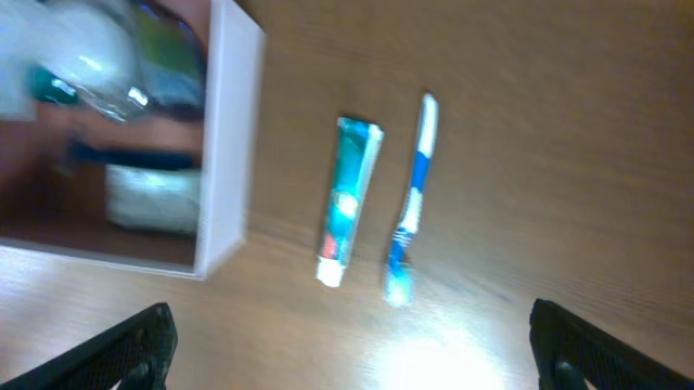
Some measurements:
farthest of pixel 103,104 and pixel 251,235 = pixel 251,235
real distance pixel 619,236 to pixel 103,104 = 43 cm
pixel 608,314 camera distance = 34 cm
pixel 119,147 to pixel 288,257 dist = 19 cm
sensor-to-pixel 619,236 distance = 32 cm
